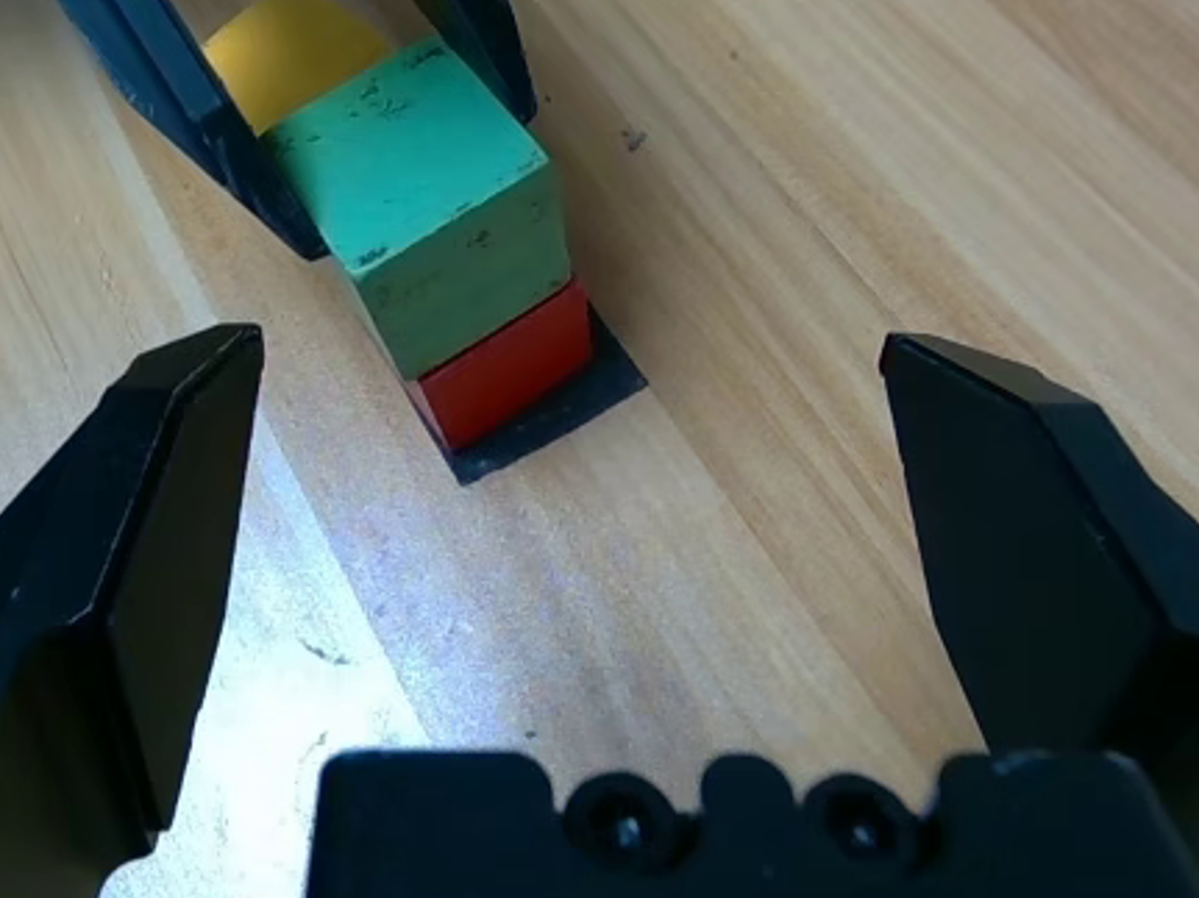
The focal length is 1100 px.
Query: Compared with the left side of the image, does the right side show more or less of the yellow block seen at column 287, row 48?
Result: less
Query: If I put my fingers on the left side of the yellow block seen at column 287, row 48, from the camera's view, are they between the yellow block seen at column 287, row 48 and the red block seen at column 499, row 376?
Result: no
